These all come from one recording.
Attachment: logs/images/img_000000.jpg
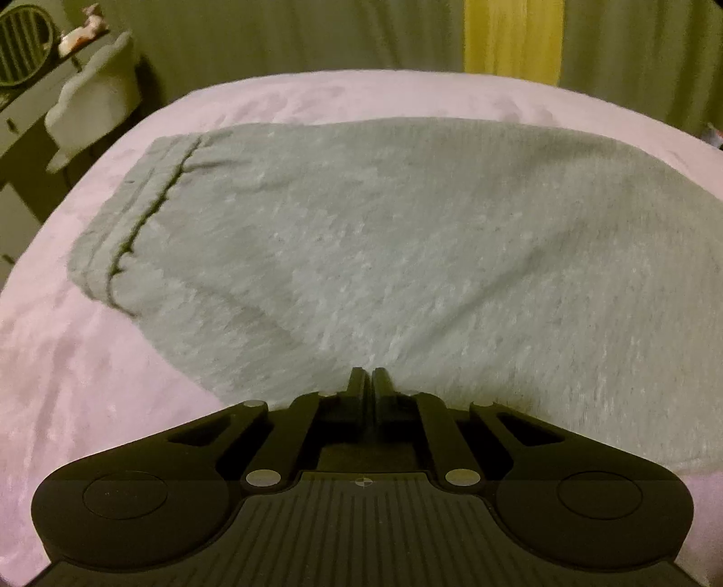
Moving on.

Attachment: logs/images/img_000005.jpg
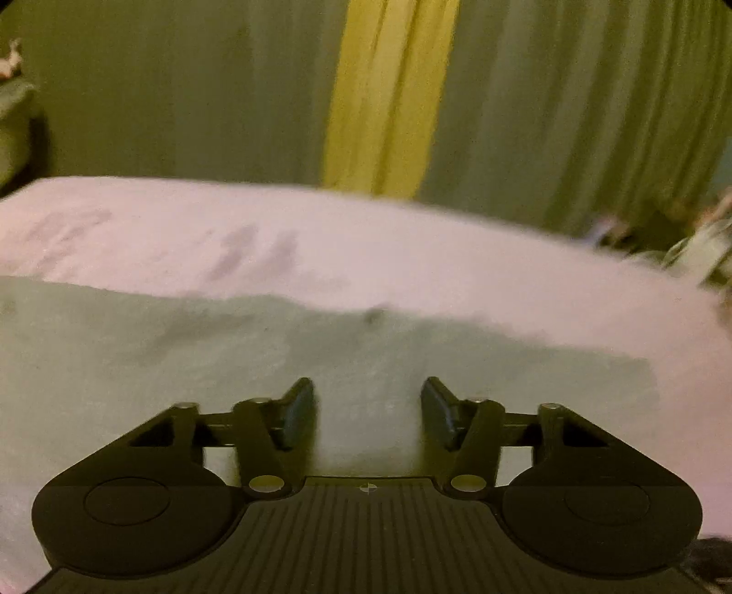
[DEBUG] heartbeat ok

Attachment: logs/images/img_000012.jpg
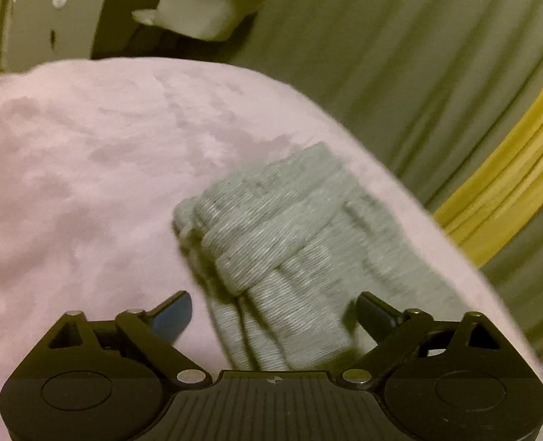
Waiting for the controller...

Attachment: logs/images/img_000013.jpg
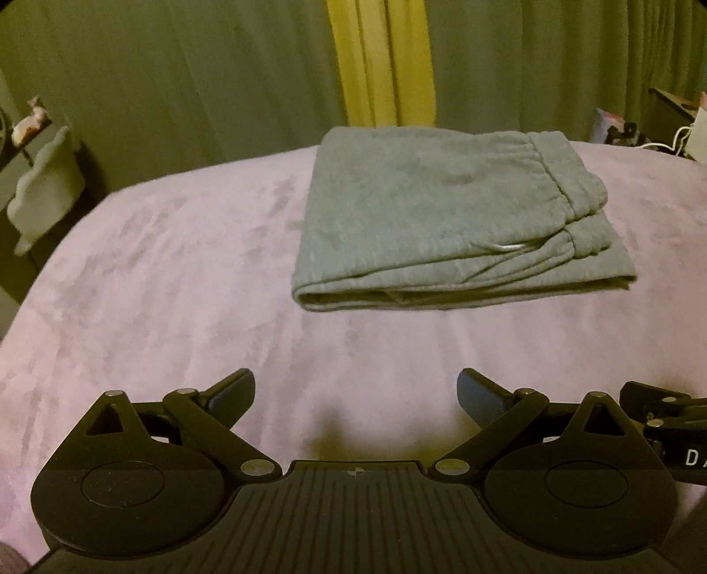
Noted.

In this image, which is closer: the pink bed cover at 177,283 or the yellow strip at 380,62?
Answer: the pink bed cover
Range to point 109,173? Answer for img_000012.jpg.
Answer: 176 mm
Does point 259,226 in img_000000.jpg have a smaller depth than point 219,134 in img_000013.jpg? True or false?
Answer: true
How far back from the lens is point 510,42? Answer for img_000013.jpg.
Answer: 806 mm
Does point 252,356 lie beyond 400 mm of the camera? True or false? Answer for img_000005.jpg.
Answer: false
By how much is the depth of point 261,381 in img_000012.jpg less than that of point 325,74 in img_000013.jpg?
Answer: 931 mm
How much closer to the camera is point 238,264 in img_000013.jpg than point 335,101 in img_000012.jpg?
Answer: 822 mm
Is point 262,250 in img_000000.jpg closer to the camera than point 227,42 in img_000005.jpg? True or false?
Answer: true
